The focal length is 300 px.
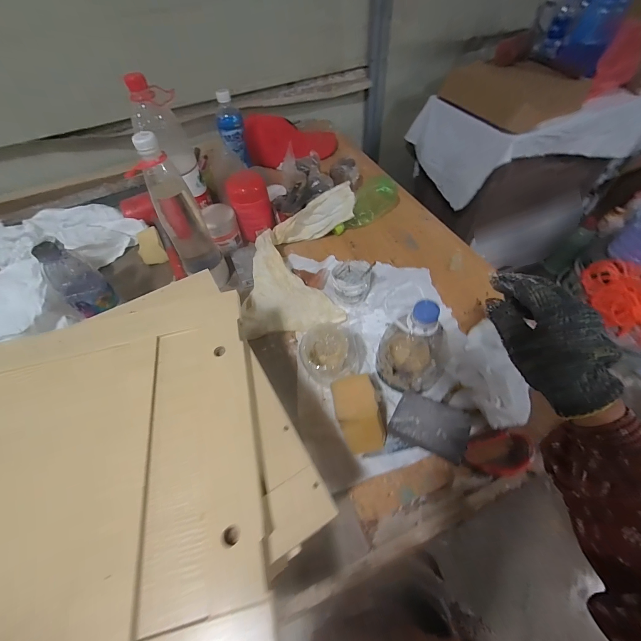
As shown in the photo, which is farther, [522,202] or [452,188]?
[522,202]

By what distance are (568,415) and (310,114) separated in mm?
1194

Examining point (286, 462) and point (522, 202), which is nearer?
point (286, 462)

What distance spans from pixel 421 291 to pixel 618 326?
940mm

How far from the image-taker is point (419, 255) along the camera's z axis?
0.65m

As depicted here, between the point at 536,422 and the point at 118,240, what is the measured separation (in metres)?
0.89

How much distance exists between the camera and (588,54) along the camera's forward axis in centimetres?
95.1

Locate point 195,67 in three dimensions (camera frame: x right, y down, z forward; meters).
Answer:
(-0.425, -0.859, 1.008)

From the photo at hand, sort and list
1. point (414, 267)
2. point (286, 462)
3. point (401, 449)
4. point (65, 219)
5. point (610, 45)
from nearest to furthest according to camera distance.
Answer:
point (286, 462)
point (401, 449)
point (414, 267)
point (65, 219)
point (610, 45)

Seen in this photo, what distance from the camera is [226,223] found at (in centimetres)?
62.2

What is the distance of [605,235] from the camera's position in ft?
5.14

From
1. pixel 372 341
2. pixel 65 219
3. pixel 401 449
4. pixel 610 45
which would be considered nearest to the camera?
pixel 401 449

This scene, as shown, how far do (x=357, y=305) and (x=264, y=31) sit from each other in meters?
1.03

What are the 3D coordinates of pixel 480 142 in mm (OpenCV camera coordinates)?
(507, -563, 941)

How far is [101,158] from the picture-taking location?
1.04 meters

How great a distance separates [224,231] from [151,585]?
561 mm

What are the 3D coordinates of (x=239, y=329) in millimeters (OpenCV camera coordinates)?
(-107, 12, 391)

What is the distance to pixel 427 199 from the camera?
1326 millimetres

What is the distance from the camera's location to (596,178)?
55.58 inches

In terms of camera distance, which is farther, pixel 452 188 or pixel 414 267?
pixel 452 188

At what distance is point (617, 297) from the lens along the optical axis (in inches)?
40.22

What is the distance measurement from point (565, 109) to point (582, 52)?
0.30 metres

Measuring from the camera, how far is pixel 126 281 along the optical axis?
645 millimetres
